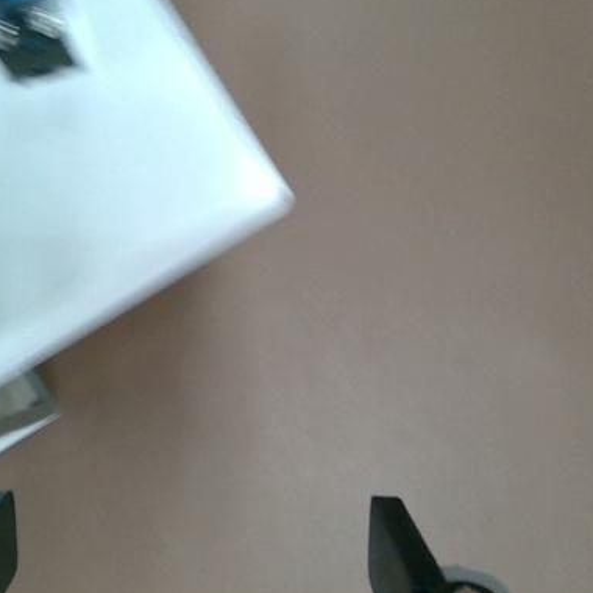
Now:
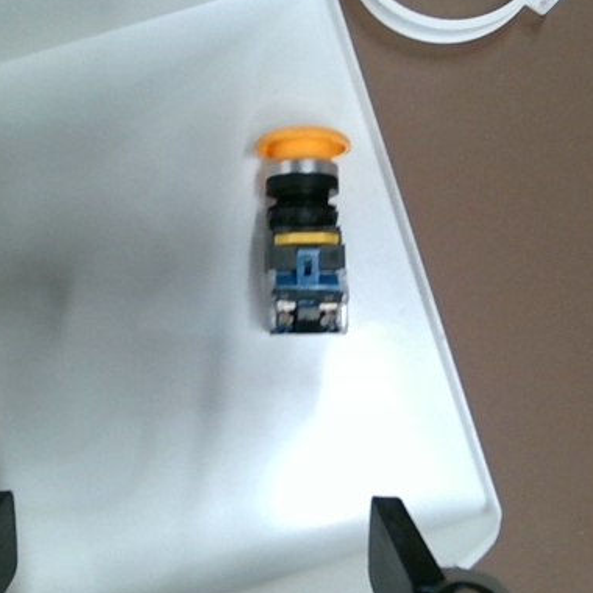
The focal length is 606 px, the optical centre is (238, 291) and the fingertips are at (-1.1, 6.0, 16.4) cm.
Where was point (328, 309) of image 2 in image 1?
[51, 33]
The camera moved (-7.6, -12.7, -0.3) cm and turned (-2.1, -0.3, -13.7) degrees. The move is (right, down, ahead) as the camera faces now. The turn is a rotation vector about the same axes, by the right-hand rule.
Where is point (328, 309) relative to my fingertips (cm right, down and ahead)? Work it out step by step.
Match in image 1: (51, 33)
Lens distortion: small
Corrected for the turn = (51, 33) rotated by (2.1, 0.3, 13.7) degrees = (121, -31)
Parallax in y = -31 − 309 = -340 px
Pixels from centre = -31 − 291 = -322 px
Depth = (focal length × move down − pixels from centre × move ahead) ÷ parallax = (606 × (-12.7) − (-322) × (-0.3)) ÷ (-340) = (-7696.2 − 96.6) ÷ (-340) = -7792.8 ÷ (-340) = 22.9 cm
Right of the camera = (x − centre x) × depth ÷ focal length = (328 − 238) × 22.9 ÷ 606 = 3.4 cm
Down from the camera = (y − centre y) × depth ÷ focal length = (309 − 291) × 22.9 ÷ 606 = 0.7 cm
Offset = (right, down, depth) − fingertips = (3.4, 0.7, 22.9) − (-1.1, 6.0, 16.4) = (4.5, -5.3, 6.5) cm
Between the fingers? no
